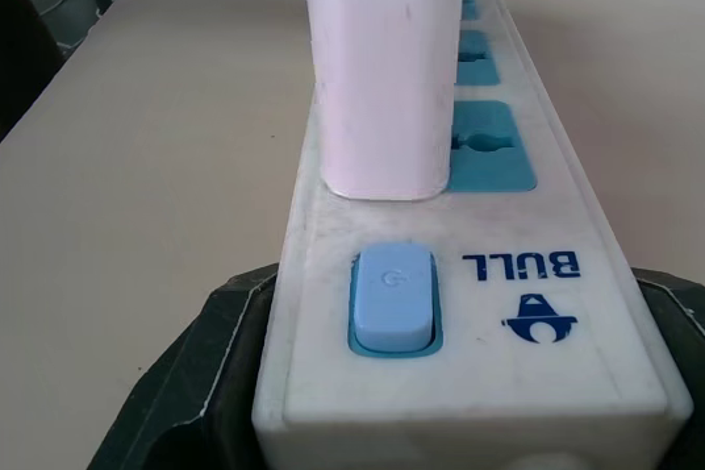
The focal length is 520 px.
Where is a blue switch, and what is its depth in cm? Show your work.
Position in the image: (391, 299)
Opposite edges: (395, 242), (395, 356)
Size in the image = 356 - 242 = 114 px
True size ≈ 1.6 cm
Distance from the camera = focal length · true size / size in the image = 520 · 1.6 / 114 = 7.3 cm
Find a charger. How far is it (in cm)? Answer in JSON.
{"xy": [383, 46], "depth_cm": 7.2}
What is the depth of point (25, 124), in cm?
18.3
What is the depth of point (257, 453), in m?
0.07
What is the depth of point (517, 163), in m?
0.10
